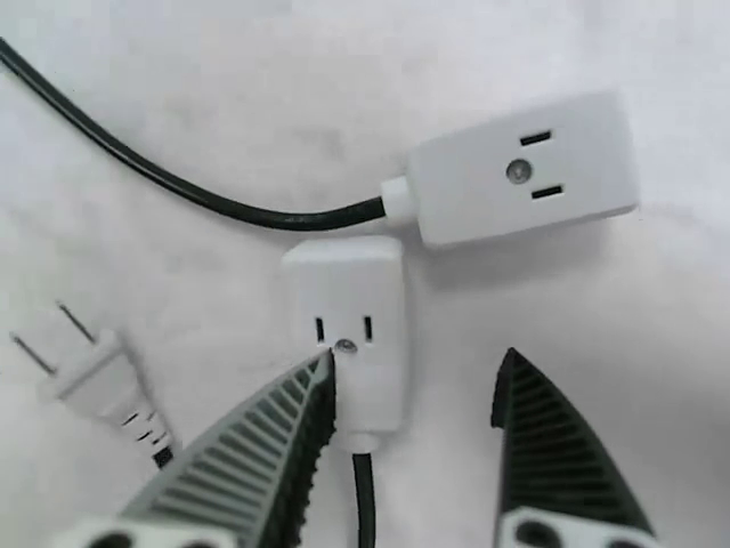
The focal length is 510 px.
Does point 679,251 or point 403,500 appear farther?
point 403,500

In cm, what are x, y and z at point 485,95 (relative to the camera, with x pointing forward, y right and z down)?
(13.7, 3.2, -4.8)

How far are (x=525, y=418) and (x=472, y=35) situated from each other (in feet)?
0.318

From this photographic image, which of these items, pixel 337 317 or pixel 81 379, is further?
pixel 81 379

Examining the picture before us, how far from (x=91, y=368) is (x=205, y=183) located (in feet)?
0.235

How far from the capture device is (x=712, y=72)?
5.11 inches

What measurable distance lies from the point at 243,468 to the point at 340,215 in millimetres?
70

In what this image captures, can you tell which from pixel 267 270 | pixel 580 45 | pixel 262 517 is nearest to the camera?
pixel 262 517

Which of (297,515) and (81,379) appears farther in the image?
(81,379)

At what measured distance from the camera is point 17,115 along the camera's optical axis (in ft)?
0.519

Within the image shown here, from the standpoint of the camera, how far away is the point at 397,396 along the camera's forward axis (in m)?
0.143

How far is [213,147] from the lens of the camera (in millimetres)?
150

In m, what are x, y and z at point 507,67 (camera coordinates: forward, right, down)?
(0.135, 0.037, -0.054)

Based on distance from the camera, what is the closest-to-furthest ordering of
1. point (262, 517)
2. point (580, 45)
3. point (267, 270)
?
1. point (262, 517)
2. point (580, 45)
3. point (267, 270)

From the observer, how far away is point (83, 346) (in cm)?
16.6

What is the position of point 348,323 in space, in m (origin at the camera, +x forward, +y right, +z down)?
(0.138, -0.005, 0.013)

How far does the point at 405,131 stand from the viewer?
5.56 inches

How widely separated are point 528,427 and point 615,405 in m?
0.061

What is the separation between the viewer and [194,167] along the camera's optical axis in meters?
0.152

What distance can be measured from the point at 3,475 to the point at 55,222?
92 mm

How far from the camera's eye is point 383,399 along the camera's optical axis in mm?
144

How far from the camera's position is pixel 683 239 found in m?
0.136

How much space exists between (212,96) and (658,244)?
129 millimetres
